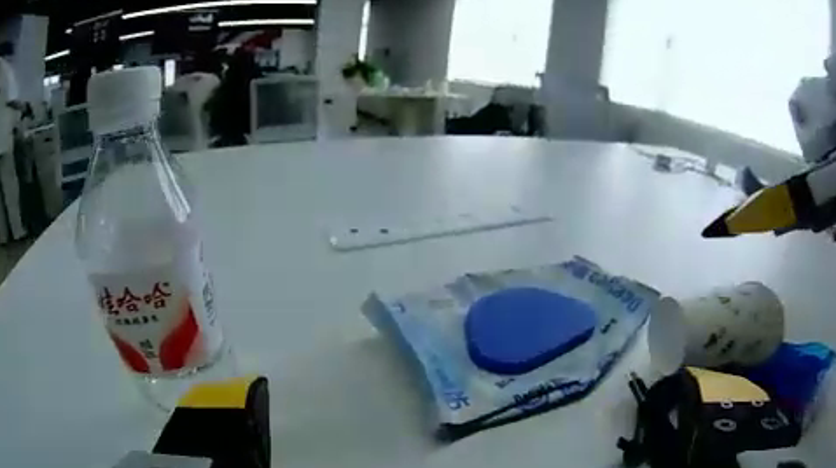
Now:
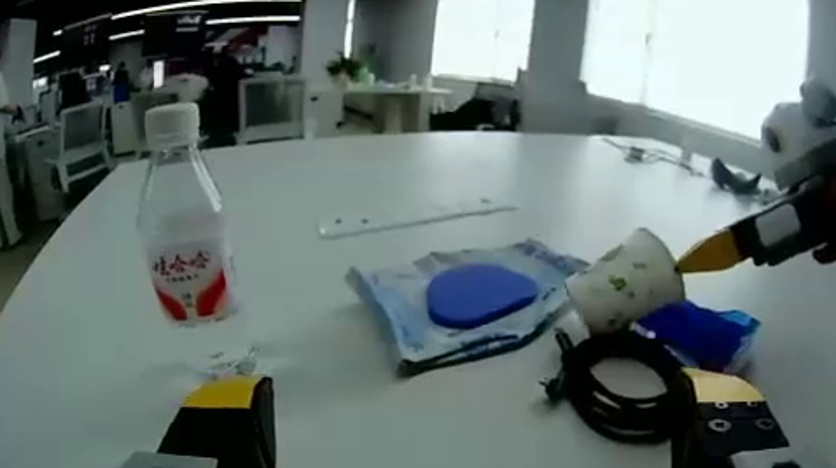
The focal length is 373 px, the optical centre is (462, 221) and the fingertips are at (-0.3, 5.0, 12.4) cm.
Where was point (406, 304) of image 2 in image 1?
[441, 342]
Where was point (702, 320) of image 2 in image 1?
[785, 357]
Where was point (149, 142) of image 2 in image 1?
[92, 121]
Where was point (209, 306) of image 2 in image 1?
[177, 356]
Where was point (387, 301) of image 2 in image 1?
[417, 338]
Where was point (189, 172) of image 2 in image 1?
[148, 167]
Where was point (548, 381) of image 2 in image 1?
[625, 442]
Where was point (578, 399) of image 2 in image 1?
[661, 462]
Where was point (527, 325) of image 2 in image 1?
[590, 368]
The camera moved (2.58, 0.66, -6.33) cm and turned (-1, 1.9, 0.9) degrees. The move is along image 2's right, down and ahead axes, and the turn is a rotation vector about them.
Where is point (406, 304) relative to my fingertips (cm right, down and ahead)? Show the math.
Match in image 1: (441, 342)
Lens distortion: small
With the camera's turn undone = (441, 342) rotated by (1, -1.9, -0.9) degrees = (431, 336)
Parallax in y = 336 - 304 = 32 px
Pixels from centre = 336 - 221 = 115 px
Depth = (focal length * move down - pixels from centre * move ahead) / parallax = (373 * 0.66 - 115 * (-6.33)) / 32 = (246.18 - (-727.95)) / 32 = 974.13 / 32 = 30.4 cm
Right of the camera ≈ -4.7 cm
Down from the camera ≈ 6.9 cm
From the fingertips = (right, down, depth) - fingertips = (-4.7, 6.9, 30.4) - (-0.3, 5.0, 12.4) = (-4.4, 1.9, 18.0) cm
Would the fingertips close on that exact spot? no
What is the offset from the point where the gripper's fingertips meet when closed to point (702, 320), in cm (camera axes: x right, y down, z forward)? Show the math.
Match in image 1: (785, 357)
Lens distortion: too large to triangulate
Depth by eye ≈ 26.5 cm
Right of the camera ≈ 20.7 cm
Down from the camera ≈ 8.5 cm
From the fingertips = (right, down, depth) - fingertips = (20.7, 8.5, 26.5) - (-0.3, 5.0, 12.4) = (21.0, 3.5, 14.1) cm
Would the fingertips close on that exact spot? no
